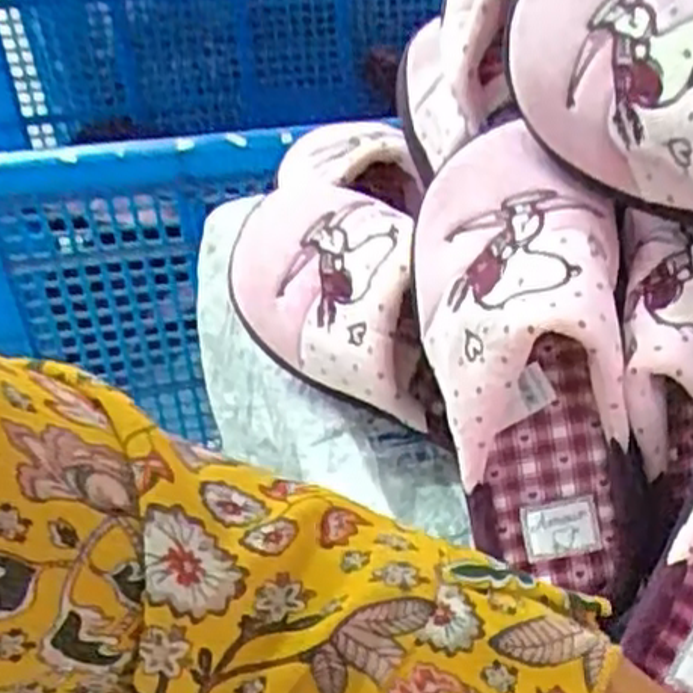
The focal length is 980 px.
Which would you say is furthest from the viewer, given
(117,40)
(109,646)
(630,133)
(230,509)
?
(117,40)

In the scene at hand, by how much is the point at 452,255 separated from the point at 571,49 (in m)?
0.103

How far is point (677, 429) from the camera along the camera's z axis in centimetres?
45.6

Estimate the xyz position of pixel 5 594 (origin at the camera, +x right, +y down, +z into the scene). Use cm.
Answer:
(-7.2, 5.3, 21.6)

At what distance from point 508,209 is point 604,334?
0.084m

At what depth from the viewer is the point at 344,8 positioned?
1.519 metres

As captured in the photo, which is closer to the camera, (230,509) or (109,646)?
(109,646)

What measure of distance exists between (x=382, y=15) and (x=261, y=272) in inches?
43.11

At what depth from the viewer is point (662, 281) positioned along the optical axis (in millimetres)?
441

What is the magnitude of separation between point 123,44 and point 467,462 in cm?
109.6

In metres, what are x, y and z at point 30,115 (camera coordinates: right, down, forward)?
(-0.386, -0.277, 1.394)

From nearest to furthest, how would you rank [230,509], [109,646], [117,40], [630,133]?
[109,646], [230,509], [630,133], [117,40]

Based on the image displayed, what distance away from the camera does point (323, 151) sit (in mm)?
704

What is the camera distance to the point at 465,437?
17.48 inches

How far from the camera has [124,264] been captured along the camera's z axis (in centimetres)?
88.4

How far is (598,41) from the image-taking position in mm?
433

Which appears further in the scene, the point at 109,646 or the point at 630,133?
the point at 630,133

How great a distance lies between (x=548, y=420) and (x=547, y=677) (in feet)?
0.754

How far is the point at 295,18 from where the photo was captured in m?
1.469

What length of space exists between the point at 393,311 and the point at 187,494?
0.278 meters

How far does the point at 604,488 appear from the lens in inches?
17.17

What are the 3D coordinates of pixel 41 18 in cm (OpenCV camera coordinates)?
(-37.6, -40.3, 143.4)
